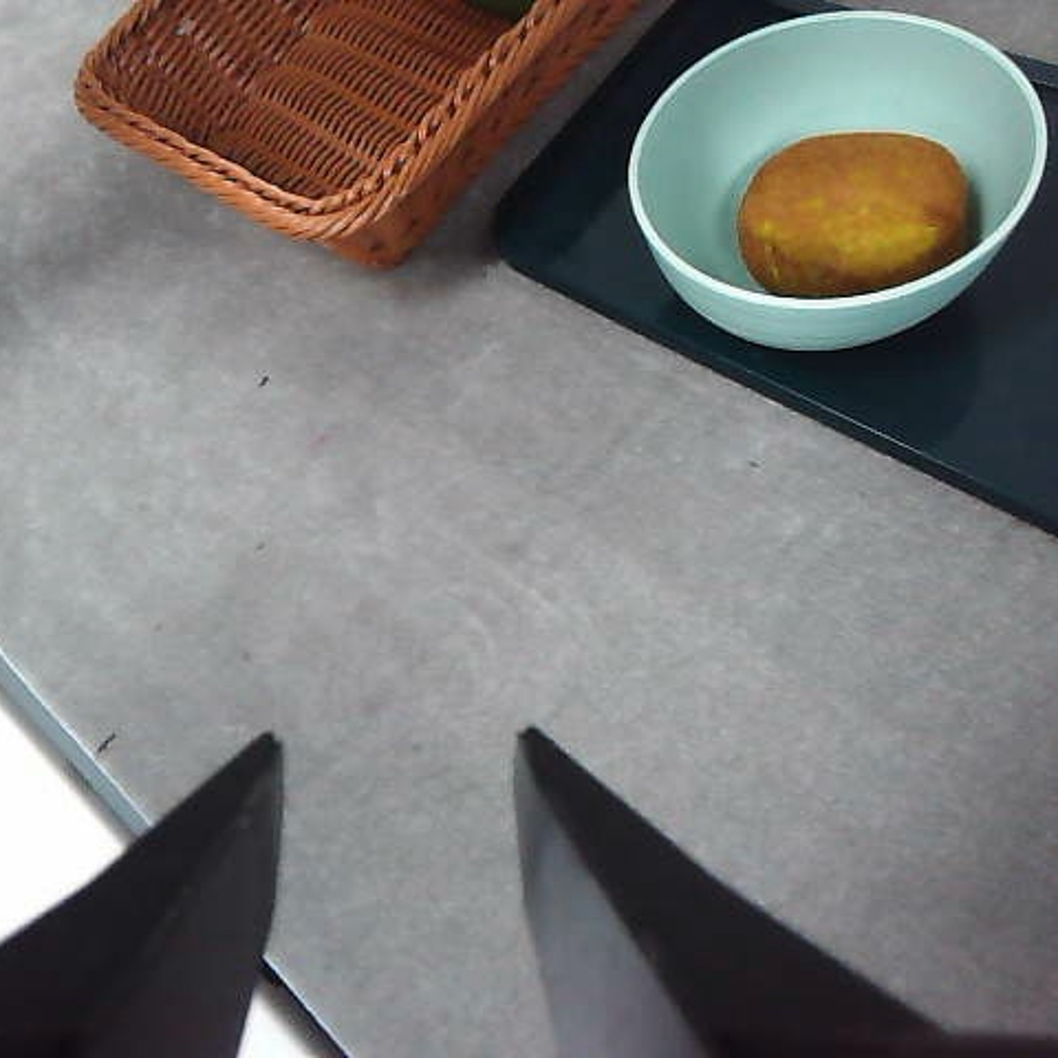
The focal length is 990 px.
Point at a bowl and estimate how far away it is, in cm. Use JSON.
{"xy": [845, 71], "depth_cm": 34.2}
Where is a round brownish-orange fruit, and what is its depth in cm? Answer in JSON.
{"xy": [849, 210], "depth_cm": 30.9}
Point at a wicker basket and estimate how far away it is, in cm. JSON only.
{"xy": [336, 120], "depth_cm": 45.5}
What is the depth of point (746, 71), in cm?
34.5
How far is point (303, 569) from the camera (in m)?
0.37
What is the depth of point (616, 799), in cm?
10.1
